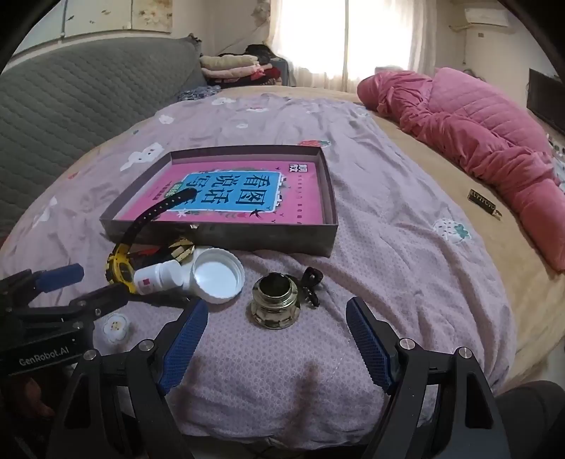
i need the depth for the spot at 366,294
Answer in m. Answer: 0.187 m
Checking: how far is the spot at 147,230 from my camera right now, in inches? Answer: 8.8 in
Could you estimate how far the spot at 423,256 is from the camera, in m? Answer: 0.219 m
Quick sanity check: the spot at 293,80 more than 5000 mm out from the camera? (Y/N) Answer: N
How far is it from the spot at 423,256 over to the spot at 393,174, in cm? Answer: 21.1 cm
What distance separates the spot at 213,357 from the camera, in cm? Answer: 14.9 cm
